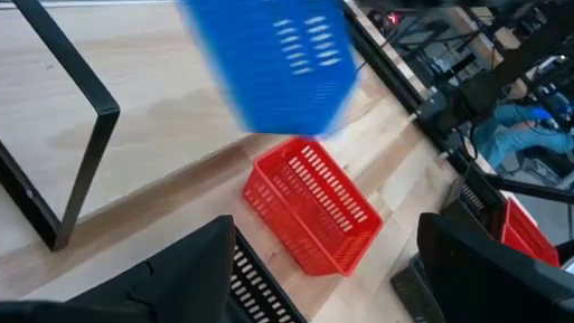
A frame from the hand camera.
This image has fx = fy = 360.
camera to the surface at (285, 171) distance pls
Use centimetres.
Looks like 47.6 cm.
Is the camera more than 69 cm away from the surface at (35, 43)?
No.
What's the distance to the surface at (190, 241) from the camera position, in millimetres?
Roughly 85 mm from the viewpoint.
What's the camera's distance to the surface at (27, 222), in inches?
I'd estimate 11.1 in.
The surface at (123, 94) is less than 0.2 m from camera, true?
No.
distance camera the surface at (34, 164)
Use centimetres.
That's 26.5 cm.
